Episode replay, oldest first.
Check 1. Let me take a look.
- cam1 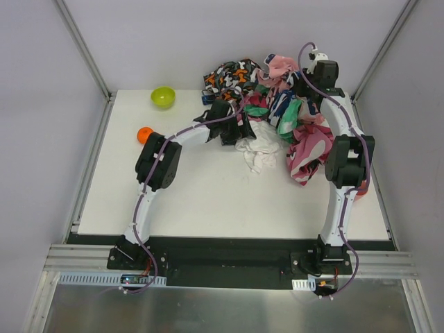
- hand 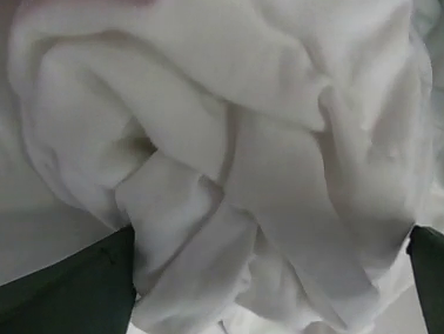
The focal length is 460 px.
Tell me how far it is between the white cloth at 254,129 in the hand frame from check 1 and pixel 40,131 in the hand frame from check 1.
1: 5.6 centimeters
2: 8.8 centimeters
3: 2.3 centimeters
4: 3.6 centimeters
1
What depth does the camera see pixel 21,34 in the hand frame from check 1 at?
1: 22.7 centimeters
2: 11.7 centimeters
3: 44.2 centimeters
2
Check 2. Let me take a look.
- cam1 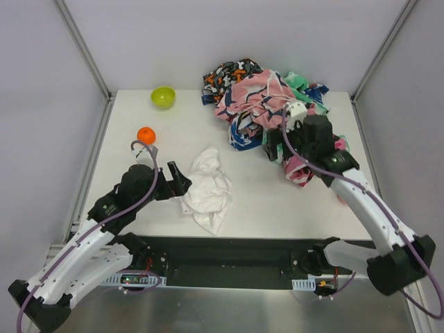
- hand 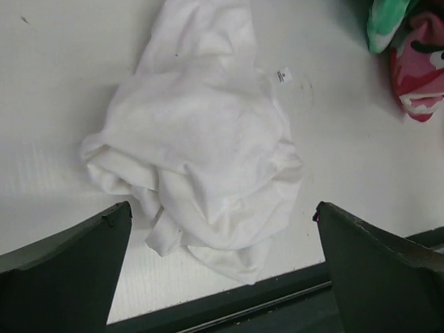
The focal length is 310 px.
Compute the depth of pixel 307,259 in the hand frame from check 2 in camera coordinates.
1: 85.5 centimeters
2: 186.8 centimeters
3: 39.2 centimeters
3
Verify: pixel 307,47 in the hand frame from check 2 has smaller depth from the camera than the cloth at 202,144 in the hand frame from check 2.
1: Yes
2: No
2
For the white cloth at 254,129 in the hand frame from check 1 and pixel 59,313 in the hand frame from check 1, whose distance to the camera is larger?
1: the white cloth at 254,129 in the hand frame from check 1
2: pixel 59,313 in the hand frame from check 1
1
